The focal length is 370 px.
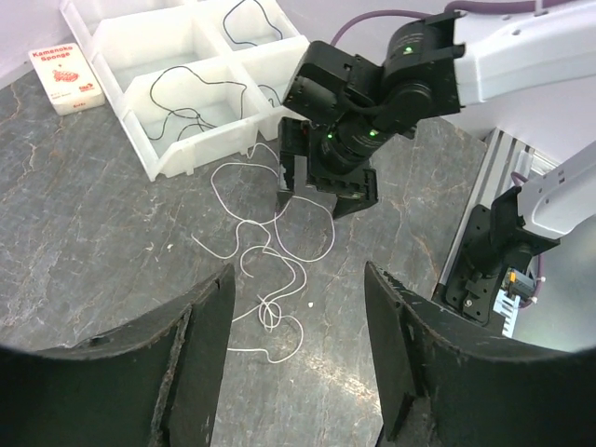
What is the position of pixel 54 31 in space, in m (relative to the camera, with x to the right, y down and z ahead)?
(-0.409, -0.317, 0.593)

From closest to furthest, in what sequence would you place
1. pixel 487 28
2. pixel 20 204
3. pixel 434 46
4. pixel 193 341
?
pixel 193 341 < pixel 487 28 < pixel 434 46 < pixel 20 204

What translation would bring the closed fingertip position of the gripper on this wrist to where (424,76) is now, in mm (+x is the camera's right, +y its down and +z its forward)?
(101, -141, 149)

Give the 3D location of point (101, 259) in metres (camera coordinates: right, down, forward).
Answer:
(-0.255, 0.044, 0.459)

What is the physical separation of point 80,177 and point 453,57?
1.582 feet

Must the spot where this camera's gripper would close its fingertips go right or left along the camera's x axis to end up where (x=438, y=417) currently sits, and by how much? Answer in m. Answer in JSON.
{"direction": "right", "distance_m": 0.028}

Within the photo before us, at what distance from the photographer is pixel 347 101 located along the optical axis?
0.340 meters

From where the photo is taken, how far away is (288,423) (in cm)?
42.4

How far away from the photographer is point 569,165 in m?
0.386

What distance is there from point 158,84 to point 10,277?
30.6cm

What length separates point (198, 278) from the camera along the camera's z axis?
0.475m

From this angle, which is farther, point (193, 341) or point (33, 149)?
point (33, 149)

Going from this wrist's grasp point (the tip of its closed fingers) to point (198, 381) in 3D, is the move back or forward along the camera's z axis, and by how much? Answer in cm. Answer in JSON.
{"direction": "back", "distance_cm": 5.3}

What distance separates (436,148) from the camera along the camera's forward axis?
2.202 feet

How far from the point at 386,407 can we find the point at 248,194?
458 mm

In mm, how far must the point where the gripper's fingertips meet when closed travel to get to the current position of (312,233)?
390

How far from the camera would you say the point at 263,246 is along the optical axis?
0.510 meters

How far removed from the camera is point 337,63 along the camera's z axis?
33.3cm

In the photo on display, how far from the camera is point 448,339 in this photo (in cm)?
7.4

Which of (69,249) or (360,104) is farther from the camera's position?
(69,249)

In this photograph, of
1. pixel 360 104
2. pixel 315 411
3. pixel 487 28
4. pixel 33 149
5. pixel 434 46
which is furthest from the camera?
pixel 33 149

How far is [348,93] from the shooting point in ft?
1.102

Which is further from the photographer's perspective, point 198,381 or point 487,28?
point 487,28

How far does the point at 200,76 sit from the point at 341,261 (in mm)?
339

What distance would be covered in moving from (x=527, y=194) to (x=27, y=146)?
66.2 centimetres

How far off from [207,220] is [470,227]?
0.417 m

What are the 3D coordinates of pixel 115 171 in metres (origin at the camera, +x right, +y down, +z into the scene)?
(-0.268, -0.074, 0.514)
